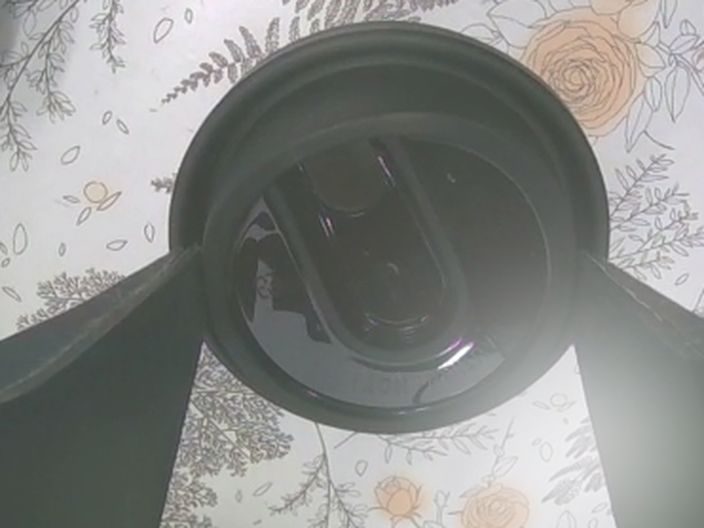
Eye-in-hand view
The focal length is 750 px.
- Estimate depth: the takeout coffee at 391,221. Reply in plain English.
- Roughly 13.9 centimetres from the viewpoint.
